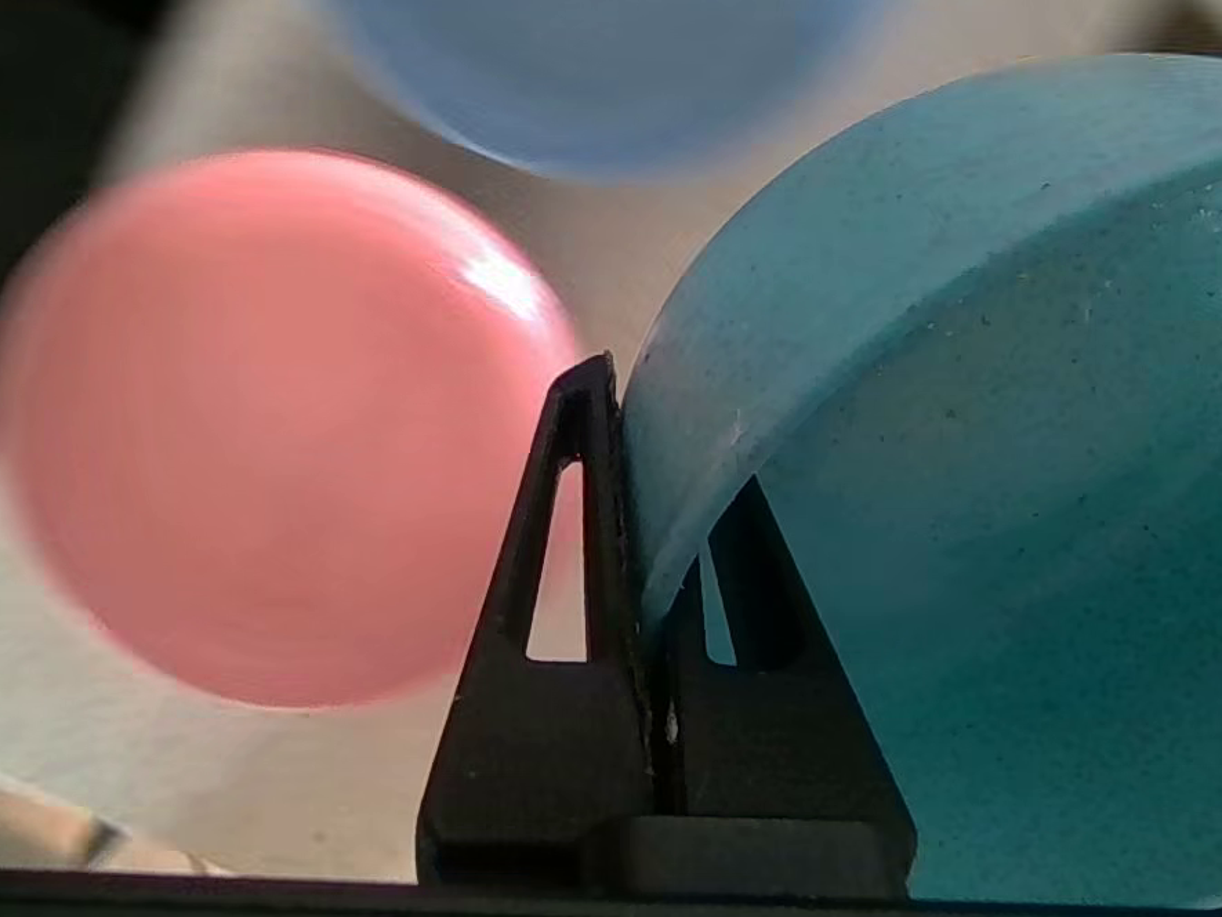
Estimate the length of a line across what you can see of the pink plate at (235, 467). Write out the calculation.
True span ≈ 19.7 cm
Endpoints: (160, 669), (353, 157)
Apparent span = √((353 - 160)² + (669 - 157)²) = 547 px
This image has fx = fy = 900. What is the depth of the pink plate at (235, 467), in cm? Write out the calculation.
Depth = focal length × true span / apparent span = 900 × 19.7 / 547 = 32.4 cm
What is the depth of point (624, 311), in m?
0.343
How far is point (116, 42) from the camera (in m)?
0.301
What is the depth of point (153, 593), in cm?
32.7
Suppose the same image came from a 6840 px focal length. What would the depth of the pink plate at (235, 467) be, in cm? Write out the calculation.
Depth = focal length × true span / apparent span = 6840 × 19.7 / 547 = 246.3 cm
